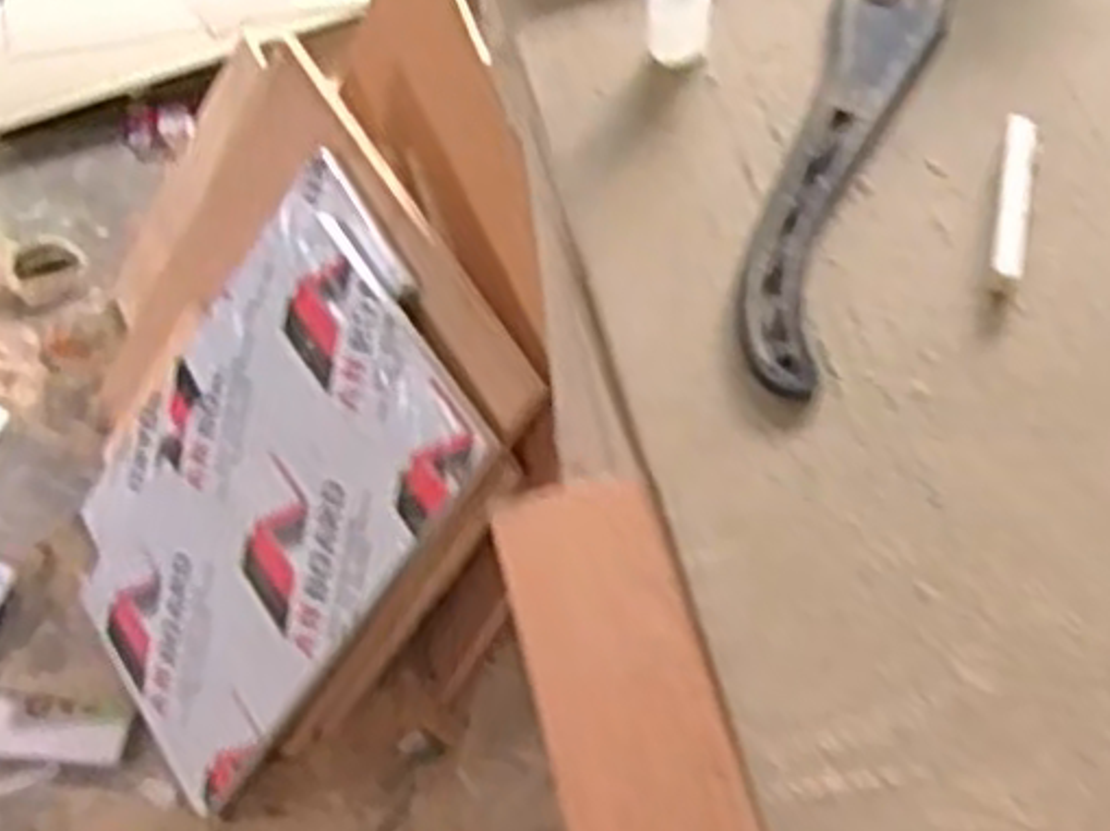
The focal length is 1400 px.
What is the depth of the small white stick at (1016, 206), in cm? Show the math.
Endpoints: (1023, 115), (1002, 297)
Actual size ≈ 11.1 cm
Size in pixels = √((1023 − 1002)² + (297 − 115)²) = 183 px
Distance from the camera = focal length × actual size / size in pixels = 1400 × 11.1 / 183 = 84.9 cm
